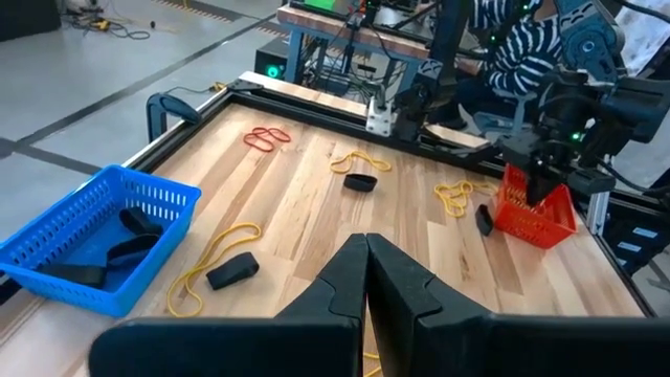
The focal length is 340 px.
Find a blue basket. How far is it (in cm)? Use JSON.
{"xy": [70, 236], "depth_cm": 34.2}
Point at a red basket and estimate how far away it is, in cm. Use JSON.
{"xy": [542, 224], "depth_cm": 51.5}
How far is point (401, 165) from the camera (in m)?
0.646
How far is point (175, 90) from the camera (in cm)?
254.0
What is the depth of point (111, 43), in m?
2.939
